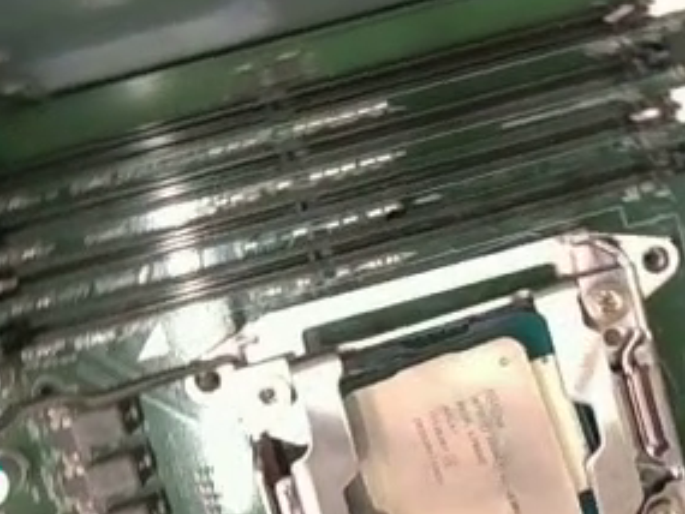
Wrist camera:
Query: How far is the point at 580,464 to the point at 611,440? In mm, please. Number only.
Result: 8
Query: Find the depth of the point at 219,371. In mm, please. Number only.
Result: 199
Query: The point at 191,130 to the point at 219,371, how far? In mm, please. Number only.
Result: 49
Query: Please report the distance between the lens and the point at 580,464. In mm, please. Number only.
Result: 188
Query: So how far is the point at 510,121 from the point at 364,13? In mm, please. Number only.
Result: 37
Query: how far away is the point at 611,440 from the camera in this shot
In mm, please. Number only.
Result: 187
